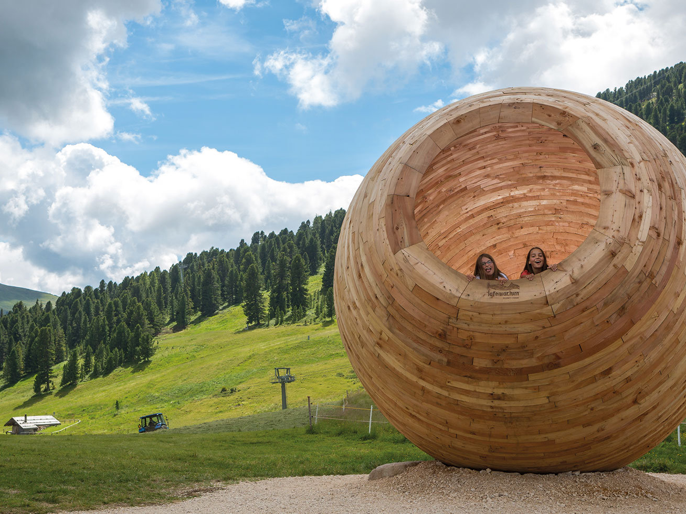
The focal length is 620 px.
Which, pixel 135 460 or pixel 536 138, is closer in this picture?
pixel 536 138

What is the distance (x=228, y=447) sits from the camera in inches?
856

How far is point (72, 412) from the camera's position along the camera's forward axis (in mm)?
80808

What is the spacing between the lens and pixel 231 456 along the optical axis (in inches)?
670

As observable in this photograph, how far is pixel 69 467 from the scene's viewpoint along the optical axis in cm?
1432

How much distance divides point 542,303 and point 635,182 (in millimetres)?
1452

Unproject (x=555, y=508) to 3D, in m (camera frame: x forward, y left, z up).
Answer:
(5.62, -1.96, -2.32)

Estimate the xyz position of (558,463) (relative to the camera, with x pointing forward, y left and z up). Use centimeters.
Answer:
(588, -209, -200)

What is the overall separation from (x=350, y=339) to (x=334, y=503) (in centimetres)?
214

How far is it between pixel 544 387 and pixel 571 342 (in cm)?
49

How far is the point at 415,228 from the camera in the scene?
17.8 ft

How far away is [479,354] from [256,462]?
1143 cm

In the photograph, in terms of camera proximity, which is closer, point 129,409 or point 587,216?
point 587,216

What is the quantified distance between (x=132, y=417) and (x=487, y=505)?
69126 millimetres

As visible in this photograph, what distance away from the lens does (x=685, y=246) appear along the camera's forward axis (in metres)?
5.20

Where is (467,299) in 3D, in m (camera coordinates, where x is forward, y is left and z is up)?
(4.83, -0.98, -0.33)

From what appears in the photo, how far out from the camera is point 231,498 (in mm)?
9292

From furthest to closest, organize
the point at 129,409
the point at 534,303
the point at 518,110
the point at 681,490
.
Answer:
the point at 129,409 > the point at 681,490 > the point at 518,110 > the point at 534,303

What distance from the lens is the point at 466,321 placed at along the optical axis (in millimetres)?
4878

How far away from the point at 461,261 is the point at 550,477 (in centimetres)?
475

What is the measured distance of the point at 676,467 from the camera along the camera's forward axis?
37.3 feet

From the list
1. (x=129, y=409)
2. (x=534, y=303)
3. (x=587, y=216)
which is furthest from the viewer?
(x=129, y=409)

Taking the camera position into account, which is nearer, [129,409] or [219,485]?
[219,485]
